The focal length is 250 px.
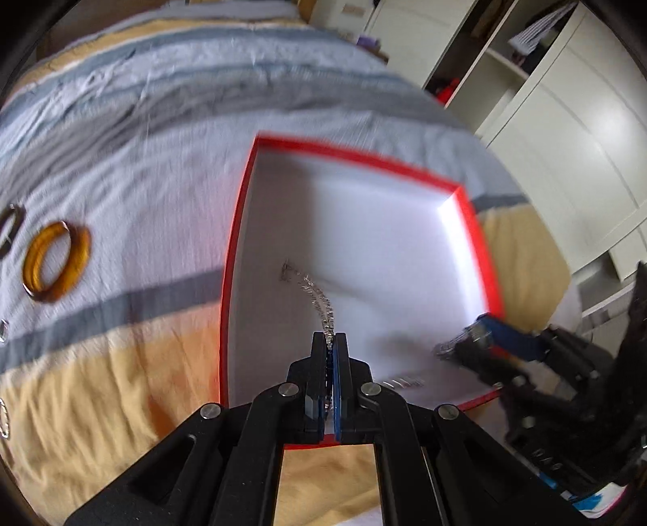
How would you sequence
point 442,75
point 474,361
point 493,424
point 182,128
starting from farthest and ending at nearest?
point 442,75 → point 182,128 → point 493,424 → point 474,361

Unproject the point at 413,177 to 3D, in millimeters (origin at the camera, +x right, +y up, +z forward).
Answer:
(82, 95, 220)

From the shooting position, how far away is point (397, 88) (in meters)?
0.448

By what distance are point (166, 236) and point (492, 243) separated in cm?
32.8

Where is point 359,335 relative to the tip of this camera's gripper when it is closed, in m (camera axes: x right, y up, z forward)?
(0.022, -0.007, 0.038)

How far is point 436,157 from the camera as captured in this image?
304 mm

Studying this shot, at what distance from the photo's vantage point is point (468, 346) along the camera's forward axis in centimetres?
13.0

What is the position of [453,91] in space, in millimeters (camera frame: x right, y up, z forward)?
(714, 1049, 999)

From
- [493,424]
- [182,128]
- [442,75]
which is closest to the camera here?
[493,424]

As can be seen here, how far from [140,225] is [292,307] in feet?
0.445

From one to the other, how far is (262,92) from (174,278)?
295mm

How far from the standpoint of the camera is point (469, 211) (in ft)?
0.692

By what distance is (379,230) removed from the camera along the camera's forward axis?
21.1 cm

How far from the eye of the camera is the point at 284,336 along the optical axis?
15.4cm

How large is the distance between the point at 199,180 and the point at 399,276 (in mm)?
187

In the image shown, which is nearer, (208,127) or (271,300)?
(271,300)

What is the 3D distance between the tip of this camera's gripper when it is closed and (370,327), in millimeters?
52

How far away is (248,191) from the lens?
184mm

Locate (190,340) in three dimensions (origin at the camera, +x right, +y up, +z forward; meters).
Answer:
(-0.084, -0.039, 0.132)

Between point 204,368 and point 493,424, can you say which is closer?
point 204,368

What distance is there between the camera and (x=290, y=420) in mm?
68

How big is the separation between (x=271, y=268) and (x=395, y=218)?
0.124 metres

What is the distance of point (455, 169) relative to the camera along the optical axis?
30.6 cm

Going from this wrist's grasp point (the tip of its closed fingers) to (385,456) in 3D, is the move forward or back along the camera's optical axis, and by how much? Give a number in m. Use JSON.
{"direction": "back", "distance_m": 0.080}

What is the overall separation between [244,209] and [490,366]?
7.61 inches

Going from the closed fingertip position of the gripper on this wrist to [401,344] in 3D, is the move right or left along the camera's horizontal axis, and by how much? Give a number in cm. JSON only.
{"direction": "right", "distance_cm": 5.4}

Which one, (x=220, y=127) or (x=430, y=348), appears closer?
(x=430, y=348)
